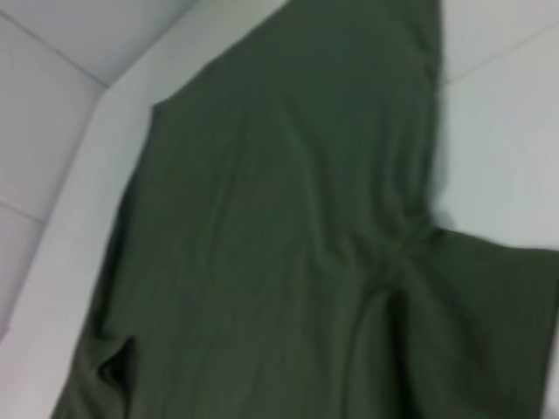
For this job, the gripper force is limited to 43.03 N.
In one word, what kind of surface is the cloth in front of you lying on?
tiles
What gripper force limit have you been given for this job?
43.03 N
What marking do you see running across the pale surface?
thin straight seam lines
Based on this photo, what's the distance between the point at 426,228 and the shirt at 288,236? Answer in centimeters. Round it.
14 centimetres
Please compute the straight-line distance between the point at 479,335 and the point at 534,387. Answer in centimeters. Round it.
4 centimetres
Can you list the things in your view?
dark green cloth, pale tiled surface
